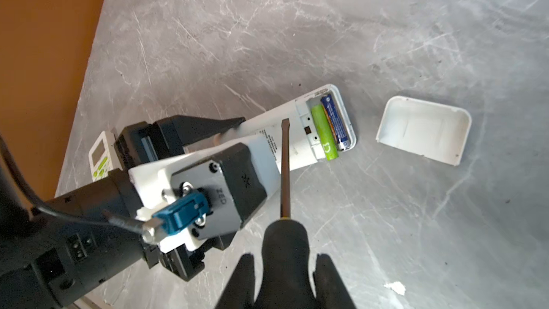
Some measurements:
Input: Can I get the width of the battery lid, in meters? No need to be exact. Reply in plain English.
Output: About 0.04 metres across.
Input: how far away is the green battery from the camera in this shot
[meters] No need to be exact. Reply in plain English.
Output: 0.21 metres or so.
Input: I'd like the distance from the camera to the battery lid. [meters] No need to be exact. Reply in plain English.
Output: That's 0.19 metres.
